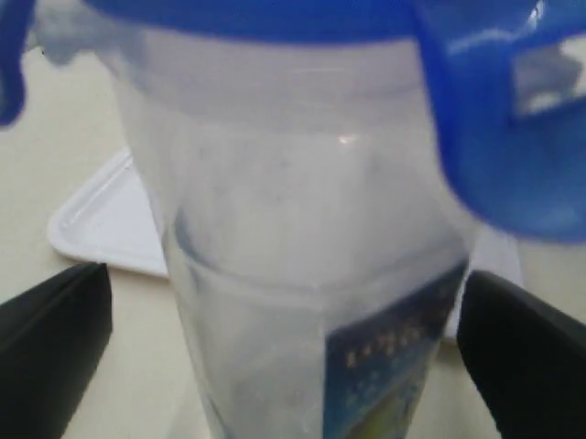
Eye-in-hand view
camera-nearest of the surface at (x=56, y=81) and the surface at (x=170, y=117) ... The surface at (x=170, y=117).
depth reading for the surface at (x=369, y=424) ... 10.9 cm.
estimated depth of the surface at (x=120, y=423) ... 18.6 cm.
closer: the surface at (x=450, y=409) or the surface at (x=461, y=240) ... The surface at (x=450, y=409).
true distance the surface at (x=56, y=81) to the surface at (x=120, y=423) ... 39.0 cm.
